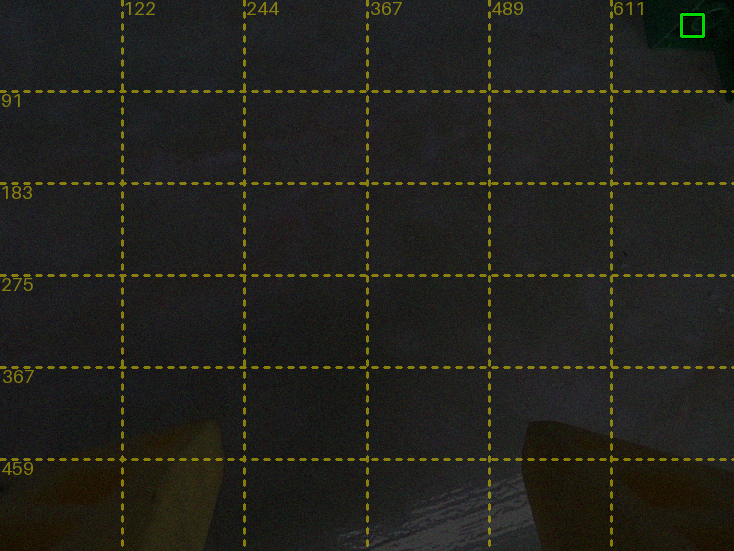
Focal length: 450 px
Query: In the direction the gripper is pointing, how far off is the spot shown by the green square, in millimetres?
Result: 160 mm
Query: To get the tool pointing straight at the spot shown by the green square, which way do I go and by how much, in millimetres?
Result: 139 mm right and 72 mm up
